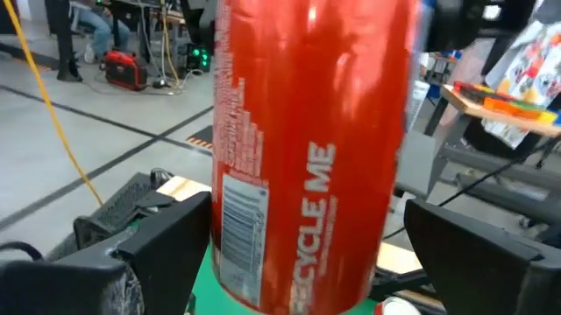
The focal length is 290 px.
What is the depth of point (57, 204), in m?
1.68
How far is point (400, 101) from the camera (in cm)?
7.2
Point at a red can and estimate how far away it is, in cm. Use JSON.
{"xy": [314, 53], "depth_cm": 6.3}
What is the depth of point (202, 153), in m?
2.53
